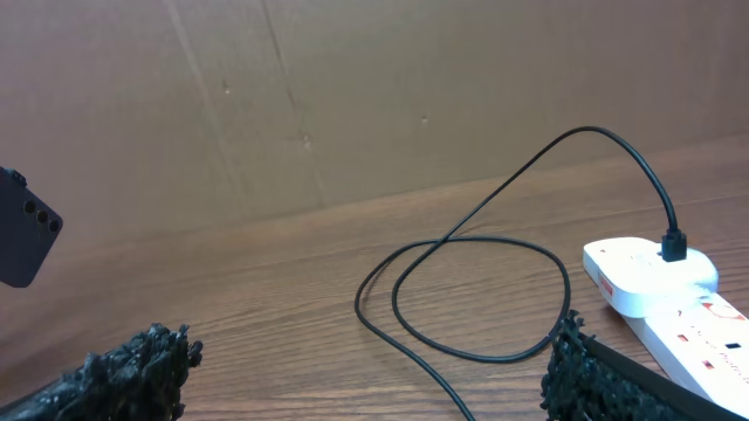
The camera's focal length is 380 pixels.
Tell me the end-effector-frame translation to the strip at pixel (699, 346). Right: 21.4 centimeters, down: 11.4 centimeters, forward: 11.7 centimeters
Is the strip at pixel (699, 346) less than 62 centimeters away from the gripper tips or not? Yes
